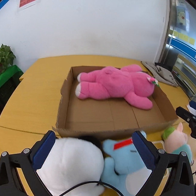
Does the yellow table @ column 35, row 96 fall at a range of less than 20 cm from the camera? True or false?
false
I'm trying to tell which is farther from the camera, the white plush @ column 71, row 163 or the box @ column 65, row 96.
the box
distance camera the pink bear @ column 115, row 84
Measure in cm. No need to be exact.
34 cm
